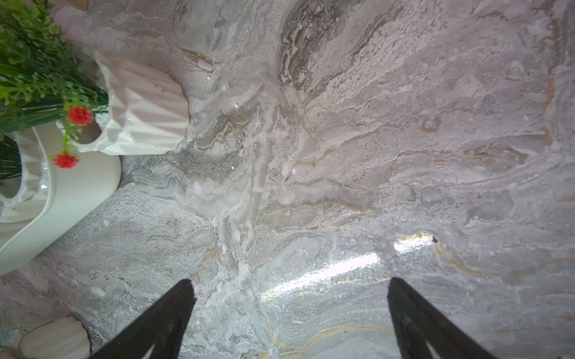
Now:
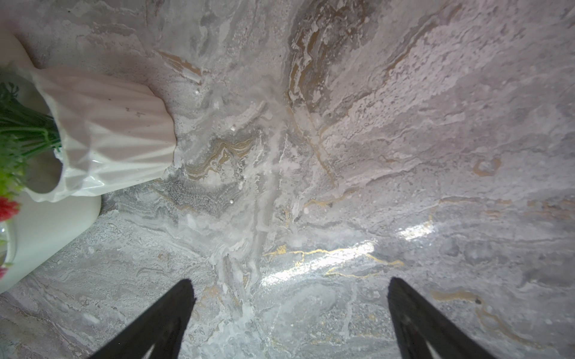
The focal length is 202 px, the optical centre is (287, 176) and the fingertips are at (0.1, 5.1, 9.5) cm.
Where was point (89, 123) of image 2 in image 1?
[128, 90]
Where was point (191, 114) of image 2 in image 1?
[203, 96]
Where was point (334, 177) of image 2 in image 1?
[316, 141]
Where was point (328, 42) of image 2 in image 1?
[310, 36]
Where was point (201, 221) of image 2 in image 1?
[206, 187]
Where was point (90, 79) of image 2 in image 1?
[130, 61]
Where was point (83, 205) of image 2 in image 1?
[108, 172]
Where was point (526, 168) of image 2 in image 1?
[459, 124]
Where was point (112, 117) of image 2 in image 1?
[144, 88]
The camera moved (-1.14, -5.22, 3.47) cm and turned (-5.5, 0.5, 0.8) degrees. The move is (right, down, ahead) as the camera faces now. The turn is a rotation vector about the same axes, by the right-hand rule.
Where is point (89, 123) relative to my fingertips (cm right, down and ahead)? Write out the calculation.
Match in image 1: (128, 90)
Lens distortion: small, but non-square pixels can throw off triangulation
Estimated depth ≈ 13.1 cm
Right of the camera ≈ -12.9 cm
Down from the camera ≈ -3.2 cm
From the fingertips = (right, down, depth) - fingertips = (-12.9, -3.2, 13.1) - (0.1, 5.1, 9.5) = (-13.0, -8.3, 3.6) cm
Would the fingertips close on that exact spot? no
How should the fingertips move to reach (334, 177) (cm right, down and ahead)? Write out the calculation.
Match in image 1: (316, 141)
Lens distortion: small
Without the rotation = (316, 141) rotated by (5.5, -0.5, -0.8) degrees = (314, 120)
Parallax in y = 120 - 177 = -57 px
Pixels from centre = 120 - 176 = -56 px
Depth = (focal length · move down - pixels from centre · move ahead) / parallax = (202 · (-5.22) - (-56) · 3.47) / (-57) = (-1054.44 - (-194.32)) / (-57) = -860.12 / (-57) = 15.1 cm
Right of the camera = (x - centre x) · depth / focal length = (334 - 287) · 15.1 / 202 = 3.5 cm
Down from the camera = (y - centre y) · depth / focal length = (177 - 176) · 15.1 / 202 = 0.1 cm
From the fingertips = (right, down, depth) - fingertips = (3.5, 0.1, 15.1) - (0.1, 5.1, 9.5) = (3.4, -5.0, 5.6) cm
Would the fingertips close on that exact spot? no
